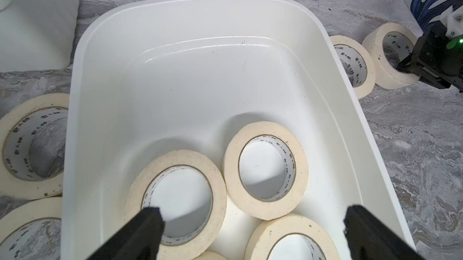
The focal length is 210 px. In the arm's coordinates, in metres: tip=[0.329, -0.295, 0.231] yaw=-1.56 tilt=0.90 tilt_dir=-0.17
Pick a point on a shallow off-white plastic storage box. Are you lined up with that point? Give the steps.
Shallow off-white plastic storage box: at (189, 66)
Where the gripper would land if it went straight down: (221, 205)
Offset right in the picture ≈ -0.059 m
Offset up in the picture ≈ 0.193 m
Picture right, in the arm's axes = (cos(yaw), sin(yaw)) = (cos(-1.56), sin(-1.56)) = (0.011, -1.000)
Picture up, in the arm's axes = (-sin(yaw), cos(yaw)) = (1.000, 0.011)
Move = offset right × picture right + offset up × picture up = -0.059 × (0.011, -1.000) + 0.193 × (1.000, 0.011) = (0.192, 0.061) m
Target = tip + move = (0.329, -0.295) + (0.192, 0.061) = (0.521, -0.234) m
Length of the move = √(0.192² + 0.061²) = 0.201 m
Lined up (within 0.02 m)? 0.201 ≥ 0.02, so no
